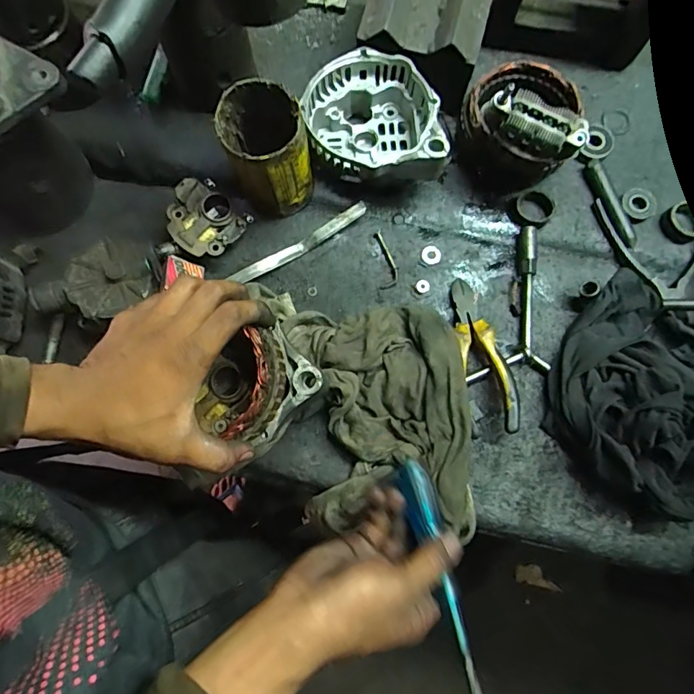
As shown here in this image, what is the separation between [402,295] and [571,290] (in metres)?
0.175

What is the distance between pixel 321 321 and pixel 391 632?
26.9 centimetres

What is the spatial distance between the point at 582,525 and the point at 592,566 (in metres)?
0.894

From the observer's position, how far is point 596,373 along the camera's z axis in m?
0.414

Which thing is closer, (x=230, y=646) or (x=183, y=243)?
(x=230, y=646)

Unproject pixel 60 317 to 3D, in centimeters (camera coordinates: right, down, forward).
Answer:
(-28.7, -3.0, 45.8)

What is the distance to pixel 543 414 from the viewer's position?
17.29 inches

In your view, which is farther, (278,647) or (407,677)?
(407,677)

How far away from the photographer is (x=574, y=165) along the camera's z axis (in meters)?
0.496

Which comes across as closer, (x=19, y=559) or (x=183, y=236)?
(x=19, y=559)

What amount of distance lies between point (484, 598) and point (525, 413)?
100.8 centimetres

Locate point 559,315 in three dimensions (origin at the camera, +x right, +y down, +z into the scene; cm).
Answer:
(21.7, -3.2, 46.7)

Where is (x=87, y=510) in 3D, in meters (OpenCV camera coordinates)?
(-0.225, 0.142, 0.397)

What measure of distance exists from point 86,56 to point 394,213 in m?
0.310

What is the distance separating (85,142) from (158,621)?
0.495 meters

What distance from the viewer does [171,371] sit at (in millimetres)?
315

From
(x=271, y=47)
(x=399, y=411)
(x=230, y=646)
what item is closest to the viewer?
(x=230, y=646)

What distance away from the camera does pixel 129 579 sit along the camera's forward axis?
372 mm

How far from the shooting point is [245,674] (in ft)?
0.905

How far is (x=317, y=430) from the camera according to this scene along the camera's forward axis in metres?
0.446

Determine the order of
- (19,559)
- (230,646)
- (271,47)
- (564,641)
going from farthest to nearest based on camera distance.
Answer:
(564,641) > (271,47) > (230,646) > (19,559)

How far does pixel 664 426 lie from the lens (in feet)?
1.182

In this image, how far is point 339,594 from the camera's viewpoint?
11.66 inches
